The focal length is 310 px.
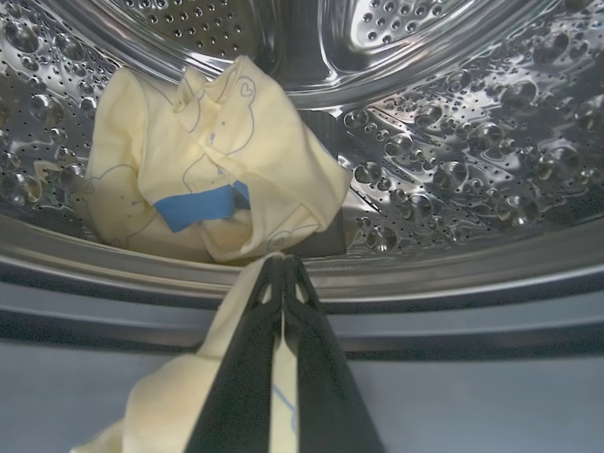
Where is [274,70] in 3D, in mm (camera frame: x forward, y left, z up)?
(334, 29, 174)

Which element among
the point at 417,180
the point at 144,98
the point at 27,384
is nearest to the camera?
the point at 27,384

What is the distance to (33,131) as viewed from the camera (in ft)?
0.721

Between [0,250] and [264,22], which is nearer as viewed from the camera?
[0,250]

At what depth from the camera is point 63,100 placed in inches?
9.50

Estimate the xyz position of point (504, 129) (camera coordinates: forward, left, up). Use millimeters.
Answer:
(254, -167, 80)

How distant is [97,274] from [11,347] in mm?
44

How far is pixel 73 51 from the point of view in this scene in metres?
0.254

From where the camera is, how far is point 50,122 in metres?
0.231

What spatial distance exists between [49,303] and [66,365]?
3.1cm

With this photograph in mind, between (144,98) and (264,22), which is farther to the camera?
(264,22)

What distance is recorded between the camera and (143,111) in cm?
22.6

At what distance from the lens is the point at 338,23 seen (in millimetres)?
290

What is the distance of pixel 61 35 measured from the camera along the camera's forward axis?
0.809 feet

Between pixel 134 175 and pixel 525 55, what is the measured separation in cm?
33.9

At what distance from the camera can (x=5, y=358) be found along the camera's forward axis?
0.112 metres

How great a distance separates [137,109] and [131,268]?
0.135 m
